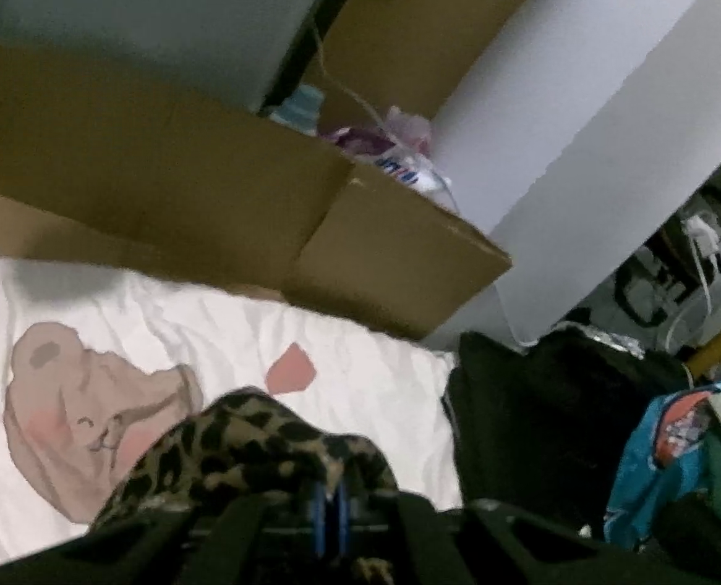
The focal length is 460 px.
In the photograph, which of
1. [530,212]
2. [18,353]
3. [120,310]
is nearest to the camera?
[18,353]

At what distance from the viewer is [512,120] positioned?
58.4 cm

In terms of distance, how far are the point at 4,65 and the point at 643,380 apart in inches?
40.76

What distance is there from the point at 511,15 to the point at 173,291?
67.0 cm

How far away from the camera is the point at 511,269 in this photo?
0.606 metres

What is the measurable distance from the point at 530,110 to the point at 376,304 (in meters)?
0.338

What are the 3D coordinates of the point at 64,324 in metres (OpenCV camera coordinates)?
(-0.273, 0.021, 0.367)

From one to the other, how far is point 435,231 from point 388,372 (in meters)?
0.182

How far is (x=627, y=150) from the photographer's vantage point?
48.0 centimetres

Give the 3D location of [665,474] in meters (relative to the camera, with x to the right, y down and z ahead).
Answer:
(0.444, 0.242, 0.520)

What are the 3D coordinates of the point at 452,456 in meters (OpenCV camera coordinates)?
(0.118, 0.204, 0.550)

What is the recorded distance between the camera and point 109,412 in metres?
0.331

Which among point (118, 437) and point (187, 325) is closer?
point (118, 437)

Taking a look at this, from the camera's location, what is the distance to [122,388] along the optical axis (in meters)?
0.354

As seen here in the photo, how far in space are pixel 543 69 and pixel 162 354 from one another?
58.6 centimetres

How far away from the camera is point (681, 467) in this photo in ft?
1.632

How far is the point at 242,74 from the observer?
487mm

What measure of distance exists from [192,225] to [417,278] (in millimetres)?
287

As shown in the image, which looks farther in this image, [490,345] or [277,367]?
[490,345]

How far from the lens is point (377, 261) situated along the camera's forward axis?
56.5cm

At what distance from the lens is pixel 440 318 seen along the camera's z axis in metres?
0.639

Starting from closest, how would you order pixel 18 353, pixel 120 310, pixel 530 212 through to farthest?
pixel 18 353 < pixel 120 310 < pixel 530 212
